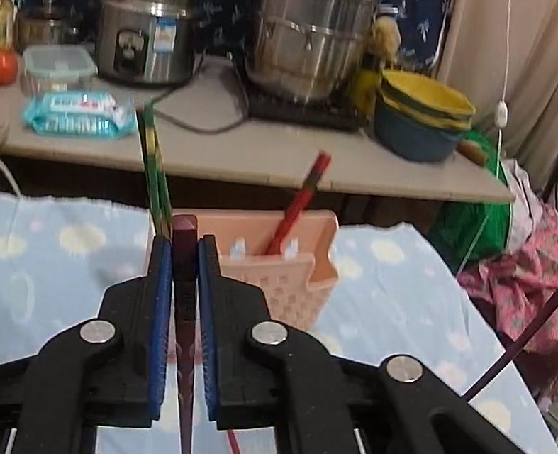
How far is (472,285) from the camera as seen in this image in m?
1.10

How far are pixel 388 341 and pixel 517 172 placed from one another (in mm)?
992

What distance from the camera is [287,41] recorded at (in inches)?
32.68

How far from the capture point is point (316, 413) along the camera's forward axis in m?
0.06

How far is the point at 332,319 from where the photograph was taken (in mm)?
529

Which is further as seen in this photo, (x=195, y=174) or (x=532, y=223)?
(x=532, y=223)

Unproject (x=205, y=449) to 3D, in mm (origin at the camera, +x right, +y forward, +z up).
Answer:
(-53, 350, -200)

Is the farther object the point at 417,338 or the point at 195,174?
the point at 195,174

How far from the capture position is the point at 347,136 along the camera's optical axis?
96.0 centimetres

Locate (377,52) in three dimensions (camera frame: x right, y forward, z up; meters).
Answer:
(0.260, 1.009, 0.415)

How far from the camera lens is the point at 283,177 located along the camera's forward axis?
0.74 metres

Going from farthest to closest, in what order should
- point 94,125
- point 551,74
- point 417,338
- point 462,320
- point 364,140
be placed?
point 551,74, point 364,140, point 94,125, point 462,320, point 417,338

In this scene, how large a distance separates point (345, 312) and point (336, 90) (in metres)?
0.56

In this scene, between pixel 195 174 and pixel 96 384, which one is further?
pixel 195 174

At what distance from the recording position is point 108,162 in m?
0.66

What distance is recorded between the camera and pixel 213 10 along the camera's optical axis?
1.09 metres

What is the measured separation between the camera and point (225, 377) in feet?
0.24

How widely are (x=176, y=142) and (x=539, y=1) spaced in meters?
1.18

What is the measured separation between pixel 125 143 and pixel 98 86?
10.47 inches

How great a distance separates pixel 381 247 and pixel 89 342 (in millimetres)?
639

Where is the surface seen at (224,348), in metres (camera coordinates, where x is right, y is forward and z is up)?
(-0.009, 0.080, -0.023)

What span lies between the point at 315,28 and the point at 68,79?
50.3cm

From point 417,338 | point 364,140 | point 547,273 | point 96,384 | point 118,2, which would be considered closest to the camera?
point 96,384
